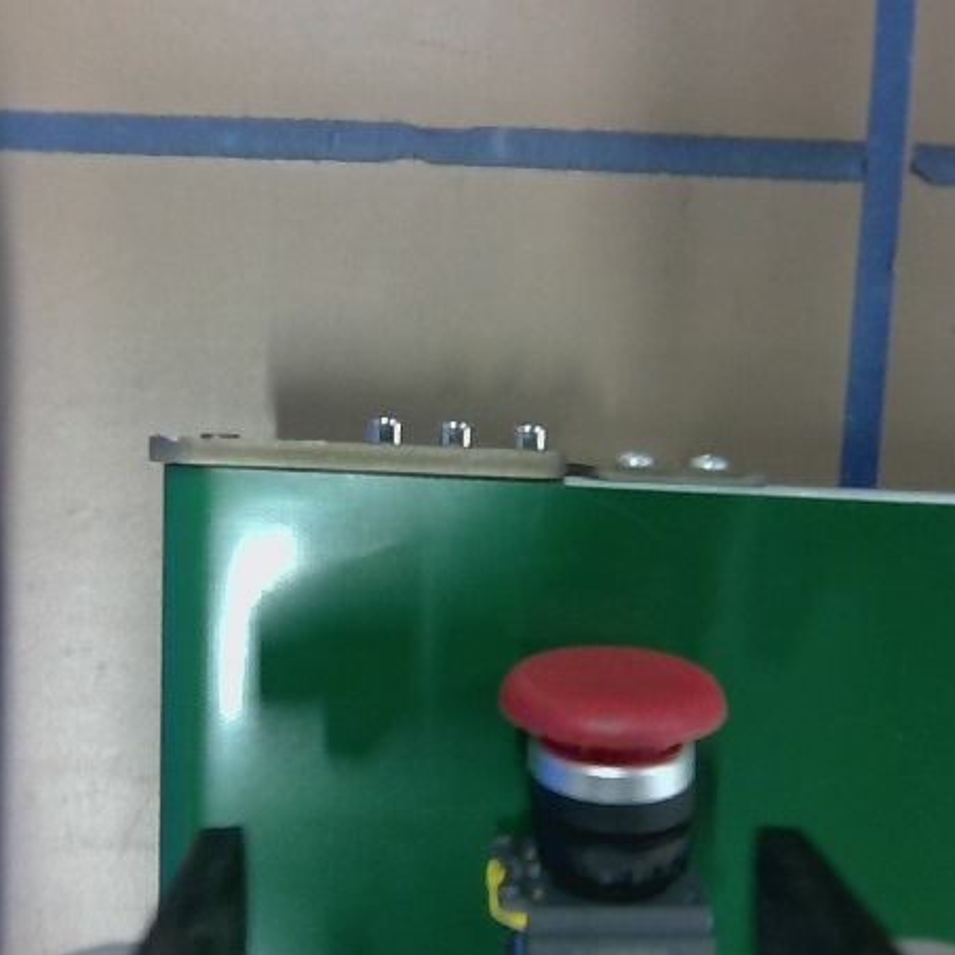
In the real world, how wide is the red button @ [606, 705]? [m]
=> 0.024 m
Say the depth of the red button @ [606, 705]. [m]
=> 0.180 m
How long is the red button @ [606, 705] physically? [m]
=> 0.043 m
